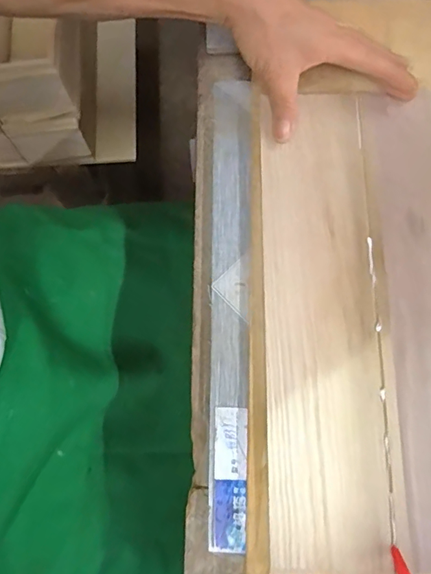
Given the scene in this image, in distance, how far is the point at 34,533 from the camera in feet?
1.227

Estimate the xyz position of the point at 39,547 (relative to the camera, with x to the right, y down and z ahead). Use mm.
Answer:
(-153, 227, 373)

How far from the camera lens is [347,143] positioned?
1.275 feet

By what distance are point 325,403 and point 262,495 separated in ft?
0.263

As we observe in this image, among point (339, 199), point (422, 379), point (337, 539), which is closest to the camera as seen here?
point (337, 539)

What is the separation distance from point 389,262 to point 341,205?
60 millimetres

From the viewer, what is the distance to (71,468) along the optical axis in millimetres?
409

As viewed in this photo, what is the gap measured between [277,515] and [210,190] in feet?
0.879

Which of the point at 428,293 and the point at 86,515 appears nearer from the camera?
the point at 428,293

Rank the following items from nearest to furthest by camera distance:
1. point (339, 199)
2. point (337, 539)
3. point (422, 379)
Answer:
1. point (337, 539)
2. point (422, 379)
3. point (339, 199)

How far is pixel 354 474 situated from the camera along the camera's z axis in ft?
1.053

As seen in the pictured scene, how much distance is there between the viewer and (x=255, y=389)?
34.1cm

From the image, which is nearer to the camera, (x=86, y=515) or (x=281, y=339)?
(x=281, y=339)

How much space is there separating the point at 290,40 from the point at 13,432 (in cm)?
38.4

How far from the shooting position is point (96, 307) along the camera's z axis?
0.435 meters

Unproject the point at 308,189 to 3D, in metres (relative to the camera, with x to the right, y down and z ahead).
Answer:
(0.076, -0.079, 0.377)

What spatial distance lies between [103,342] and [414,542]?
0.997 feet

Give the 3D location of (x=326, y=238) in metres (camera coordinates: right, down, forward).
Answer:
(0.089, -0.038, 0.368)

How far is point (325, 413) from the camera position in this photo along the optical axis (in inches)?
13.04

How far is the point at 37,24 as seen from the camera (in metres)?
0.626

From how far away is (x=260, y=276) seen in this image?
36.5cm

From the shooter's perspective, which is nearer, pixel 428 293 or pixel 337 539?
pixel 337 539

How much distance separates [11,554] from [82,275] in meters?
0.252
